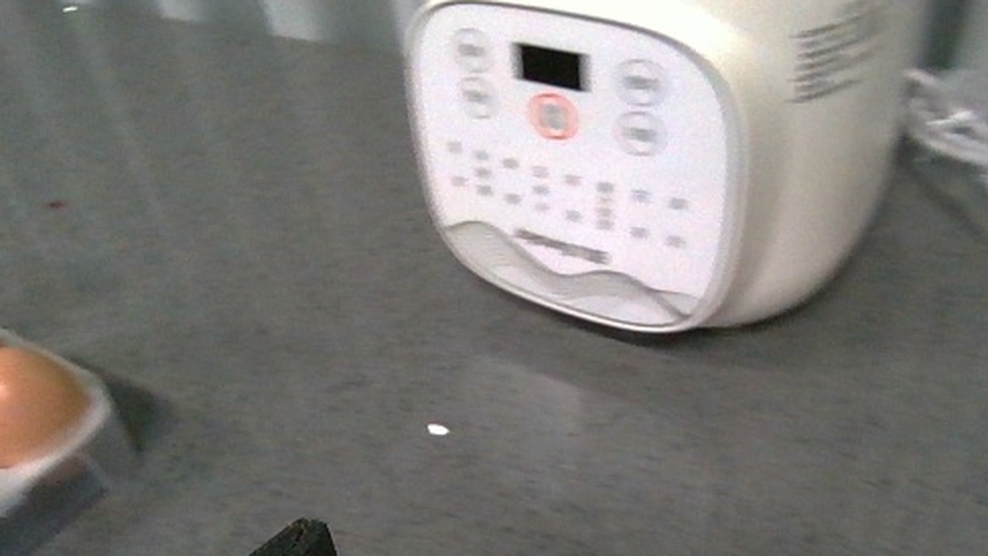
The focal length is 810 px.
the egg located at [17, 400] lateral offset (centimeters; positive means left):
+21.6
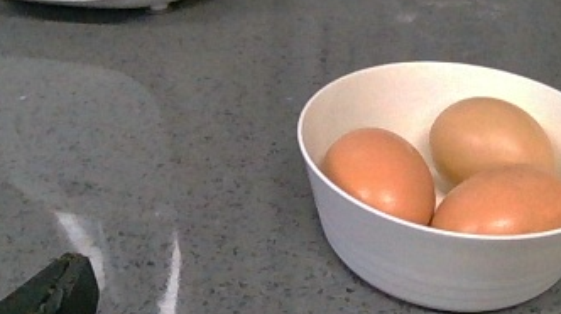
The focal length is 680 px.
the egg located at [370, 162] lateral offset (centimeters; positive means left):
-1.6
